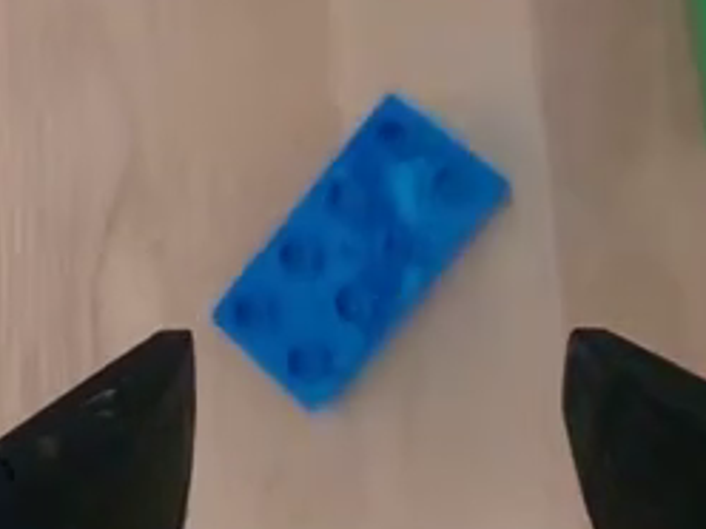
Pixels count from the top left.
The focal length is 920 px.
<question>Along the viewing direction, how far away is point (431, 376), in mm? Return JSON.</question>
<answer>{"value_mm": 202}</answer>
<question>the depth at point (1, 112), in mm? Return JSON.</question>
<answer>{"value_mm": 232}</answer>
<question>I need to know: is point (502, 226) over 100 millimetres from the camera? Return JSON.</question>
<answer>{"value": true}</answer>
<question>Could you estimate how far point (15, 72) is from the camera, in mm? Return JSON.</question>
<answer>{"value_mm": 232}</answer>
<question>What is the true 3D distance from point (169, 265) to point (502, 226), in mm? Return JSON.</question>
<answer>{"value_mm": 78}</answer>
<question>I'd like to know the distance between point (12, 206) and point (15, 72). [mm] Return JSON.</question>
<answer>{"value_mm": 35}</answer>
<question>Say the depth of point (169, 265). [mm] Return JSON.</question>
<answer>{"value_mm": 218}</answer>
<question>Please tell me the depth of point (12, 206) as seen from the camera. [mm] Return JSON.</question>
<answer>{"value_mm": 229}</answer>
